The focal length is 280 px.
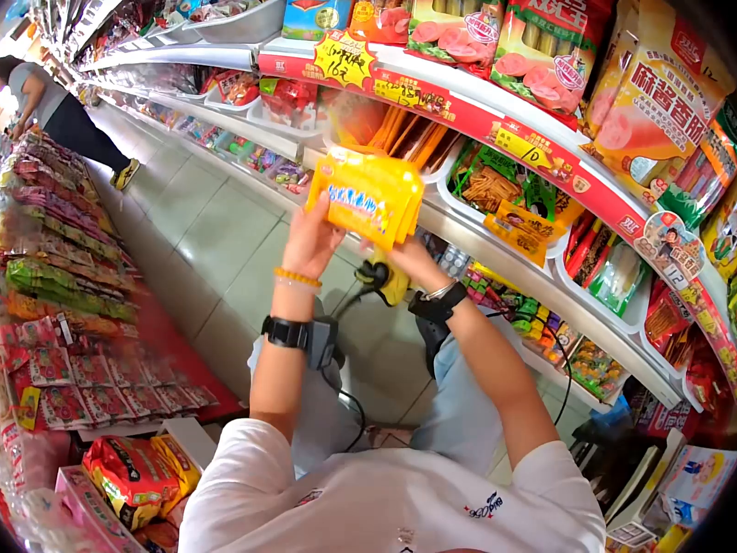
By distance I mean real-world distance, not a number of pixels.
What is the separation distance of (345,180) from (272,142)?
1.335ft

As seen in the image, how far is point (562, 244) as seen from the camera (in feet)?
1.25

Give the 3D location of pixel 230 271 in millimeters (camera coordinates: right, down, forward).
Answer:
(-558, -17, 1050)

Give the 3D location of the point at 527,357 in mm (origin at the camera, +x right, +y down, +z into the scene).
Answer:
(474, 241, 717)

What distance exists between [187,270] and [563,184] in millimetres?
1247

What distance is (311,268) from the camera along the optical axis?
14.07 inches

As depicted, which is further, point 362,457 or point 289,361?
point 362,457

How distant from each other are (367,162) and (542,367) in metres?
0.76

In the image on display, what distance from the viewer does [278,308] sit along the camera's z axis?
352 millimetres

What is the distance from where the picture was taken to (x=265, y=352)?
35.0 centimetres

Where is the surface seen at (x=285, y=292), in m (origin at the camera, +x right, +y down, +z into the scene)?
(-0.104, 0.020, 0.347)

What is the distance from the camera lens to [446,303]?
0.37 m

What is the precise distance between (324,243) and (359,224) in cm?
7.2

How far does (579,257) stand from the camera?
399 millimetres

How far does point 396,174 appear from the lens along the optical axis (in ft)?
0.98

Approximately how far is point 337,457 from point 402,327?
53.0 cm

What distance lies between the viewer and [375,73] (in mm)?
268

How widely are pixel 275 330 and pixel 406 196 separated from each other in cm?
23.1

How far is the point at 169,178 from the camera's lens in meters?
1.16
